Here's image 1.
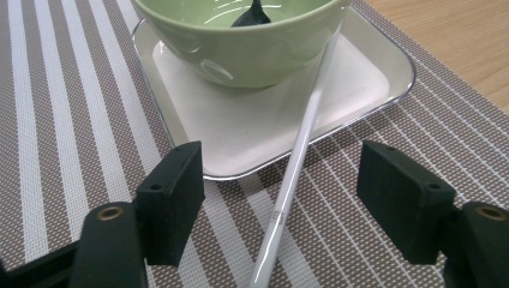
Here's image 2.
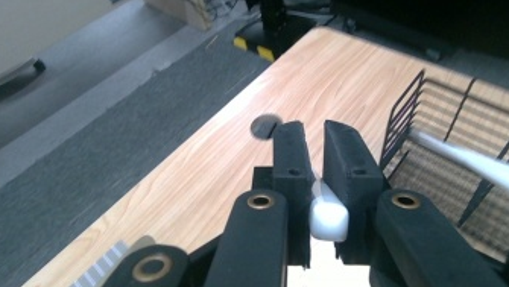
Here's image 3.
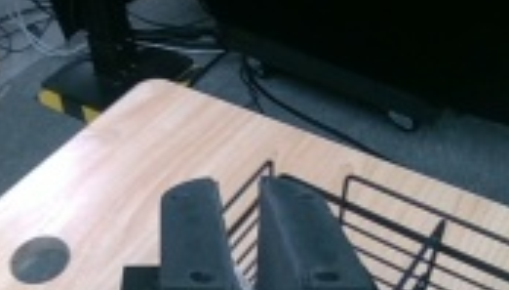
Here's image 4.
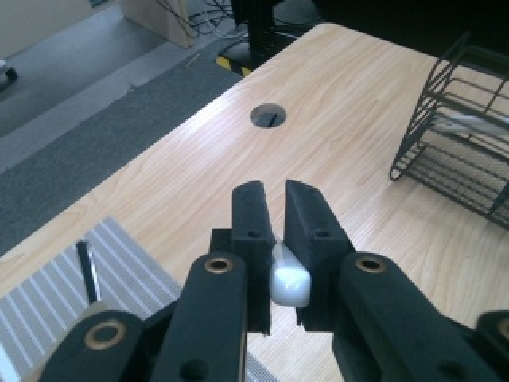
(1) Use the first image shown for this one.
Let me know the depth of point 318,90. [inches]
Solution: about 5.8 inches
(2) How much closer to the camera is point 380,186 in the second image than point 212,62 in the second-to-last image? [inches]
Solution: 66.3 inches
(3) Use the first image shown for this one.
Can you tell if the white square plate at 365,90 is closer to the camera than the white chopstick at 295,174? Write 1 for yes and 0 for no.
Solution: 0
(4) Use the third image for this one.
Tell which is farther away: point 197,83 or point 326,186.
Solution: point 197,83
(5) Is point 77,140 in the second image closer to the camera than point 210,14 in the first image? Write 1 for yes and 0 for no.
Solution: 0
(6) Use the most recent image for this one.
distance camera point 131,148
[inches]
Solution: about 50.7 inches
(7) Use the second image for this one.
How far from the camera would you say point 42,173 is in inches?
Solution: about 52.0 inches
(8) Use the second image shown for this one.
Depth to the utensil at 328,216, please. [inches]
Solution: about 3.0 inches
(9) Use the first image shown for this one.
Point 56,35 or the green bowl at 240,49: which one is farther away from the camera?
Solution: point 56,35
